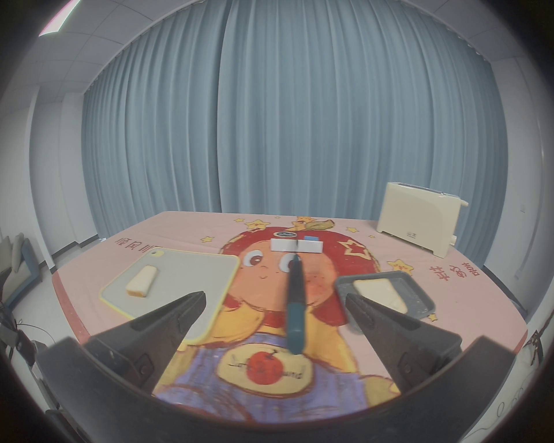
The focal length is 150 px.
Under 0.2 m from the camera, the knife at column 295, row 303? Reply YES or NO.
YES
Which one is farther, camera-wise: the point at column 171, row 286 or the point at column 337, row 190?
point at column 337, row 190
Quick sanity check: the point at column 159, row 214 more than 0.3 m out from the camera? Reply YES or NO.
YES
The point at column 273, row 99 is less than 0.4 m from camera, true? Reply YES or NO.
NO
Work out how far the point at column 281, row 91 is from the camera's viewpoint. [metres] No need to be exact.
0.78
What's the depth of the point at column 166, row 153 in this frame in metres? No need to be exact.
1.08
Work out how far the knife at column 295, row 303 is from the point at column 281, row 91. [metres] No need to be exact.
1.12
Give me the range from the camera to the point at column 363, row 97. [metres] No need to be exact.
0.70
